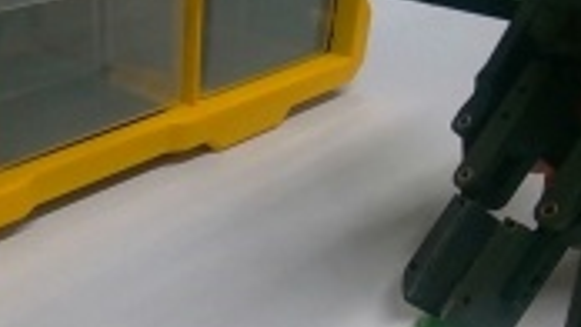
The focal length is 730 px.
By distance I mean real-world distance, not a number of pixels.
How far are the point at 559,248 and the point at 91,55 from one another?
19.0 cm

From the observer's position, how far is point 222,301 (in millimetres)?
264

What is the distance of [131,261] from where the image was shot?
0.278 metres

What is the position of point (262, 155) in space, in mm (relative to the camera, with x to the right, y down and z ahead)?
(-16, -4, 373)

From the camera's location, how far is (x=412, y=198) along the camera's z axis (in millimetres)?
350

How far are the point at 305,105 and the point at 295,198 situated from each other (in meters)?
0.111

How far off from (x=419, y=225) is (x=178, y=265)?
10.9cm

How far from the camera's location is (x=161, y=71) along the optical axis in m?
0.338

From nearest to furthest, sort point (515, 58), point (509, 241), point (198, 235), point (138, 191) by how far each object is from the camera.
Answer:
point (509, 241), point (515, 58), point (198, 235), point (138, 191)

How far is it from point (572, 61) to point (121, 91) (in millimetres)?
176

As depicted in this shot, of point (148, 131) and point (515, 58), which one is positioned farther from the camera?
point (148, 131)

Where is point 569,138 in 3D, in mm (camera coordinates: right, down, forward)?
(92, -8, 271)

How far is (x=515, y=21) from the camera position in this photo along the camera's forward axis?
11.08 inches

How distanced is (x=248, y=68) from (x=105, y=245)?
0.140 m

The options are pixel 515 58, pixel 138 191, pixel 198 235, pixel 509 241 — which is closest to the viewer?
pixel 509 241

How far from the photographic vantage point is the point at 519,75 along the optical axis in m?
0.275

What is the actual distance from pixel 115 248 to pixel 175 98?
3.70 inches

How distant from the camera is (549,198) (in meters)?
0.242

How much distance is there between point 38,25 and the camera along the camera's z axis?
271 millimetres

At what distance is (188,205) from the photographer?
1.054ft

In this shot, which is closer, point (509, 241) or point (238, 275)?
point (509, 241)

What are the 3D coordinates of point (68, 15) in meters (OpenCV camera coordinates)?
(-0.088, -0.059, 0.282)
